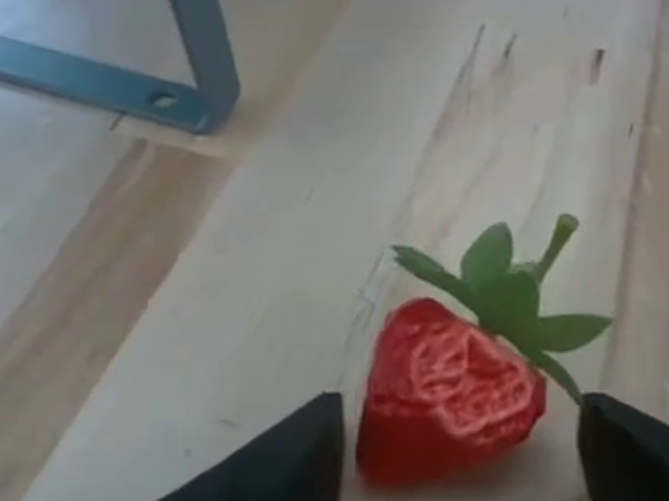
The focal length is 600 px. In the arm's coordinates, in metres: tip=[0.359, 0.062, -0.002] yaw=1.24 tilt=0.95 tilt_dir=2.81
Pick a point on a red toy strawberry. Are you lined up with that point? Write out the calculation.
Red toy strawberry: pixel (457, 391)
Going straight down, the gripper lands at: (473, 418)
Error right in the image ≈ -0.003 m
Error up in the image ≈ -0.001 m
Image right, in the arm's axes = (cos(yaw), sin(yaw)) = (cos(1.24), sin(1.24)) = (0.325, 0.946)
Image up, in the arm's axes = (-sin(yaw), cos(yaw)) = (-0.946, 0.325)
Move = error right * image right + error up * image up = -0.003 * (0.325, 0.946) + (-0.001) * (-0.946, 0.325) = (0.000, -0.003) m
New position = tip + move = (0.359, 0.062) + (0.000, -0.003) = (0.359, 0.059) m
Distance to move = sqrt(0.000^2 + (-0.003)^2) = 0.003 m
Lined up (within 0.02 m)? 0.003 < 0.02, so yes
